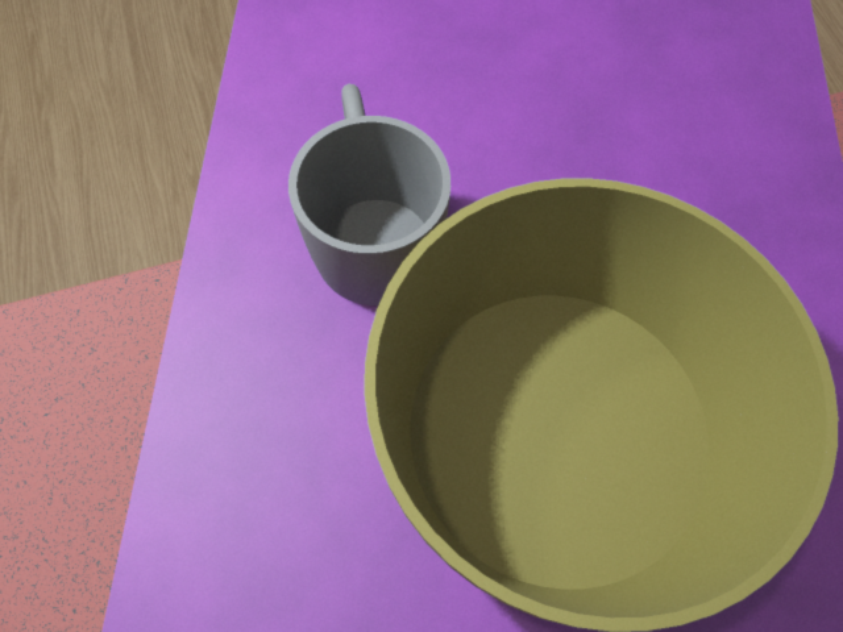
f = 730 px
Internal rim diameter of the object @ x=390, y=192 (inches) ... 2.7 in
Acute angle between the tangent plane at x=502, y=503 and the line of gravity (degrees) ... 90 degrees
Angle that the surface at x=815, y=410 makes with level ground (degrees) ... 88 degrees
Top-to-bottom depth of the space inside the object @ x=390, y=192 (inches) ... 2.5 in
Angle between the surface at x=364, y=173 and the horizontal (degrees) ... 86 degrees
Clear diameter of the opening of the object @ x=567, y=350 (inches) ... 6.9 in
